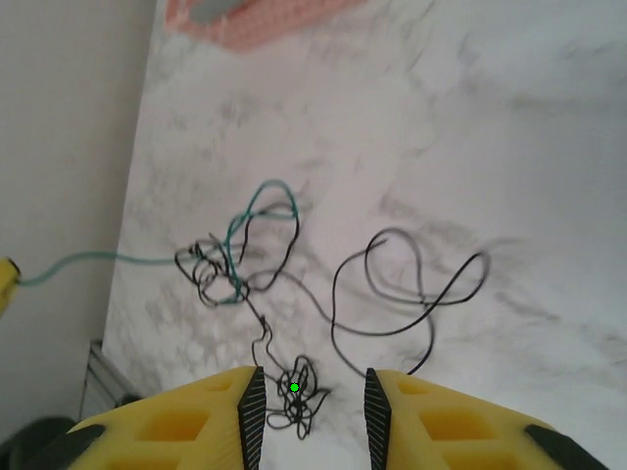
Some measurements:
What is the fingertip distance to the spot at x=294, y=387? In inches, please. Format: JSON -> {"estimate_in": 8.7}
